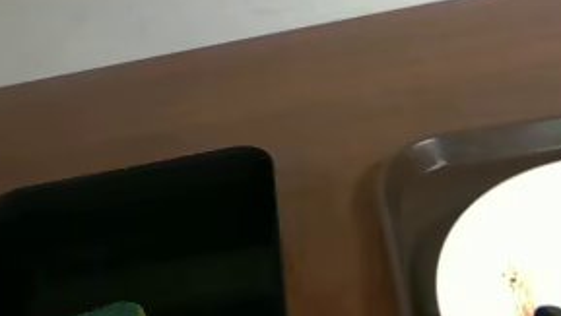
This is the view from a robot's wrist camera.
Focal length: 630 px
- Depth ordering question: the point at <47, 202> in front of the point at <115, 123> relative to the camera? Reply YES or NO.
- YES
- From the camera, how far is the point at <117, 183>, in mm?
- Approximately 380 mm.
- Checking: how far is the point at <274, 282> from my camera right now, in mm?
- Around 341 mm.
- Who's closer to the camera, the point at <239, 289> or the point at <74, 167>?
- Should be the point at <239, 289>.
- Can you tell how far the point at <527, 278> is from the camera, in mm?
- 314 mm from the camera.
